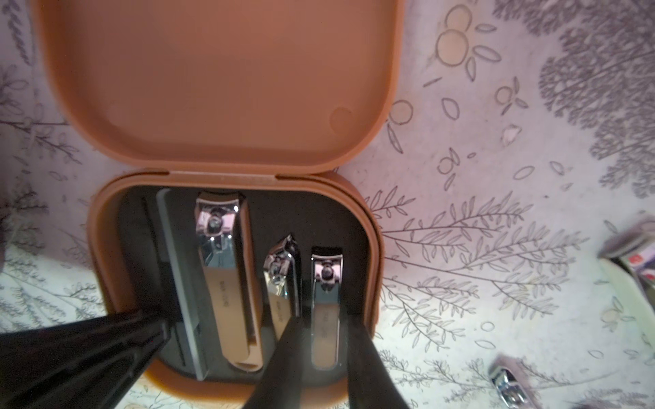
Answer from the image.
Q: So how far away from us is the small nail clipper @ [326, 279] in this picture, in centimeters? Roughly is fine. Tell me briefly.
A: The estimated depth of the small nail clipper @ [326, 279] from the camera is 9 centimeters.
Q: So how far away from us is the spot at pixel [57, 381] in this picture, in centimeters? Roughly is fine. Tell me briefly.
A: The estimated depth of the spot at pixel [57, 381] from the camera is 7 centimeters.
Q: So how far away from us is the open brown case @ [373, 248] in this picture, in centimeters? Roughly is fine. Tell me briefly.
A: The estimated depth of the open brown case @ [373, 248] from the camera is 8 centimeters.
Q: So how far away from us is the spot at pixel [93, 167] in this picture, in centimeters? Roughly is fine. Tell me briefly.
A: The estimated depth of the spot at pixel [93, 167] from the camera is 10 centimeters.
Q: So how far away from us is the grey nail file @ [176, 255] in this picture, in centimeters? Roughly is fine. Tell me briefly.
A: The estimated depth of the grey nail file @ [176, 255] from the camera is 9 centimeters.
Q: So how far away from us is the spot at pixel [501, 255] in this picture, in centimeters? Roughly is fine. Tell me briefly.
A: The estimated depth of the spot at pixel [501, 255] from the camera is 10 centimeters.
